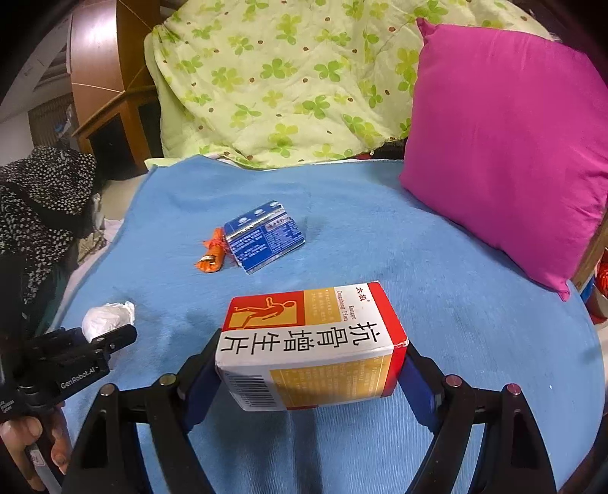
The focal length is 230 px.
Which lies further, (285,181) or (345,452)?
(285,181)

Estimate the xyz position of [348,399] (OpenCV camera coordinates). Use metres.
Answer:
(0.020, 0.065, 0.101)

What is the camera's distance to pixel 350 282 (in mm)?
257

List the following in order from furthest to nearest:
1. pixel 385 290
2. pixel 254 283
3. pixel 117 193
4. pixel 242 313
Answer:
pixel 117 193, pixel 254 283, pixel 385 290, pixel 242 313

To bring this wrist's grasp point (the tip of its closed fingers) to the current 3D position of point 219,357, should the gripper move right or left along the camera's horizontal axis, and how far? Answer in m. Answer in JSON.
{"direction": "left", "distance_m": 0.038}

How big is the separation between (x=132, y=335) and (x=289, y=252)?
221 millimetres

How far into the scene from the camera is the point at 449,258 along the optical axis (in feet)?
0.88

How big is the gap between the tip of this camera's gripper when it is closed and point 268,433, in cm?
10.4

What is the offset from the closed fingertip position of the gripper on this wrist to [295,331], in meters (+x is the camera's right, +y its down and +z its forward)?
(-0.007, -0.009, -0.032)

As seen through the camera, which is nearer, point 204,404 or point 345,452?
point 204,404

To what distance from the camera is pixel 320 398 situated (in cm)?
10.0

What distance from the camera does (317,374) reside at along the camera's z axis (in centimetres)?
8.8

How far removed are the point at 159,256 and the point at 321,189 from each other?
33.7 cm

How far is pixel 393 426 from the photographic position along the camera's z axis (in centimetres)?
14.5

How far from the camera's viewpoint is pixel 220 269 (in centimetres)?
31.2

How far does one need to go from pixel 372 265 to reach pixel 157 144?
106.7cm

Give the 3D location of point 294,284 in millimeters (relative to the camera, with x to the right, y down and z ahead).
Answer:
(-16, 19, 267)

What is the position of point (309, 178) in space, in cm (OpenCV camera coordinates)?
(0.5, -20.2, 50.1)

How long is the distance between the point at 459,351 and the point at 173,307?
340mm

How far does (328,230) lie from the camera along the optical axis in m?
0.34

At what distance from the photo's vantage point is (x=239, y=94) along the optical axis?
664 millimetres

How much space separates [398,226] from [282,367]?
0.970 ft

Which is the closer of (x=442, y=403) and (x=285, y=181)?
(x=442, y=403)

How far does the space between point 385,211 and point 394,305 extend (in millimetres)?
189

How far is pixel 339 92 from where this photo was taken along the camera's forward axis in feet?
2.12

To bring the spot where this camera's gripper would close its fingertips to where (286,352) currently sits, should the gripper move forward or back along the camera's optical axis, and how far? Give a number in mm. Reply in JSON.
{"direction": "back", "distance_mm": 40}

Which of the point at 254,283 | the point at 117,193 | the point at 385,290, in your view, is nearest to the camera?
the point at 385,290
